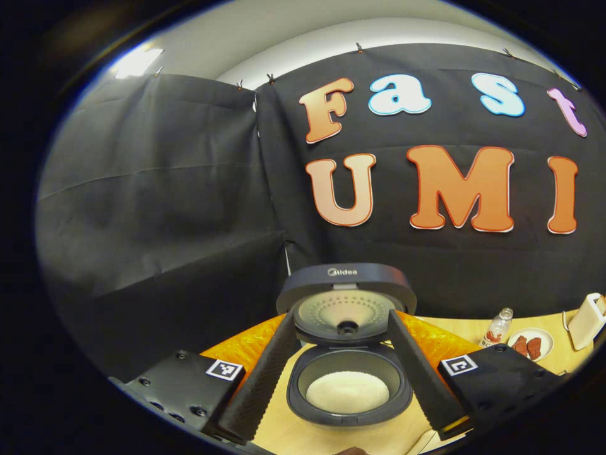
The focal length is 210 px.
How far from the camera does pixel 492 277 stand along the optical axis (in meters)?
0.418

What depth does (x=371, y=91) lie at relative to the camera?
0.598 m

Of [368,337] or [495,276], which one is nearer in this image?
[368,337]

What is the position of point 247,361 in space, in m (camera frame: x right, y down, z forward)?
(-0.032, 0.076, 0.079)

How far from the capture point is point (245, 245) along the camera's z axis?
34.57 inches

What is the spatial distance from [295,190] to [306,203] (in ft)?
0.324

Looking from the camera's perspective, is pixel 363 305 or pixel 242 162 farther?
pixel 242 162

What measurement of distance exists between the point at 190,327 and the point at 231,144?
94.1cm

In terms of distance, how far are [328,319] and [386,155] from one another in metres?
0.620

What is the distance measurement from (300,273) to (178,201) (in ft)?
2.065

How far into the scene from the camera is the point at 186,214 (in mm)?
668

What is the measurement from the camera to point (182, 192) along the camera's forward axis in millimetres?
665

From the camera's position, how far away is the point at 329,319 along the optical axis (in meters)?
0.328

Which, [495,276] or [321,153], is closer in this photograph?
[495,276]

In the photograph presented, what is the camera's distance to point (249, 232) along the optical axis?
0.911 meters

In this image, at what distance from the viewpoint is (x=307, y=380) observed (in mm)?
295

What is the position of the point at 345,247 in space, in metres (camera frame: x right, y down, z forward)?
(0.176, 0.094, 0.818)
